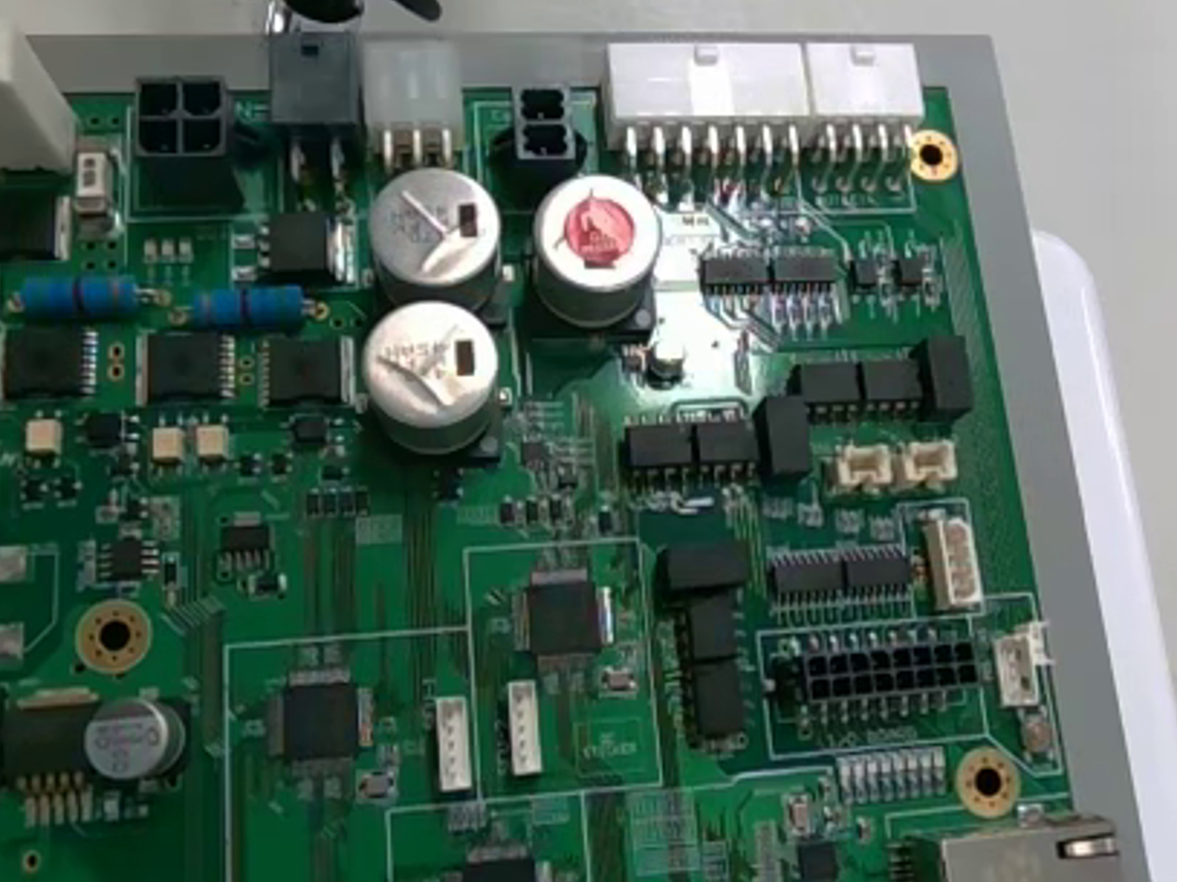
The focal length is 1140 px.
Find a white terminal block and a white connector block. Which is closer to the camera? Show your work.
White terminal block: pixel (18, 79), depth ≈ 14.6 cm
White connector block: pixel (840, 79), depth ≈ 17.7 cm
Depths: 14.6 < 17.7
Closer to the camera: white terminal block
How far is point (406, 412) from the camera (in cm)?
14.6
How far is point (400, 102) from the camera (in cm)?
16.7
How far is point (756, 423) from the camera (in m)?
0.169
